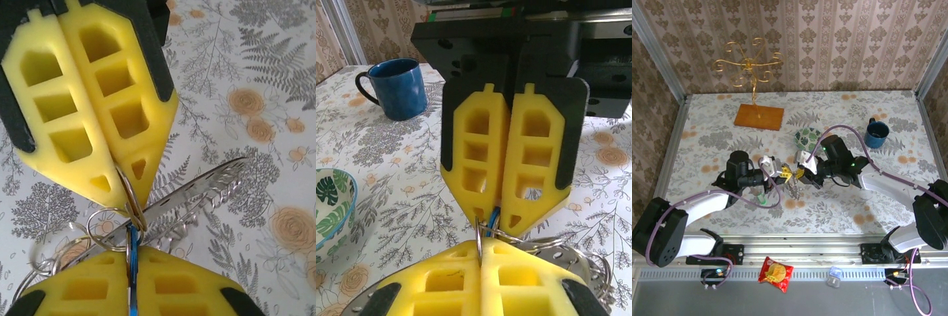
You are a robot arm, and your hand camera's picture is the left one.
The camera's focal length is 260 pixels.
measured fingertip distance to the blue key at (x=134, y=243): 0.4 in.
